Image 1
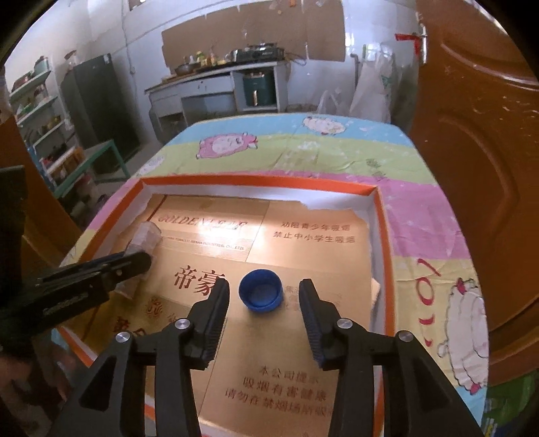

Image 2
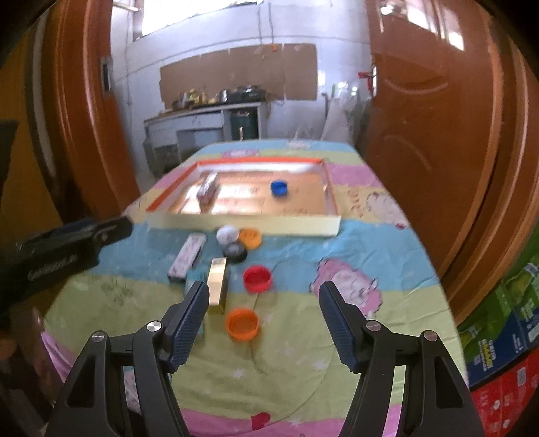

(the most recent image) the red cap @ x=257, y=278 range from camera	21.8 cm
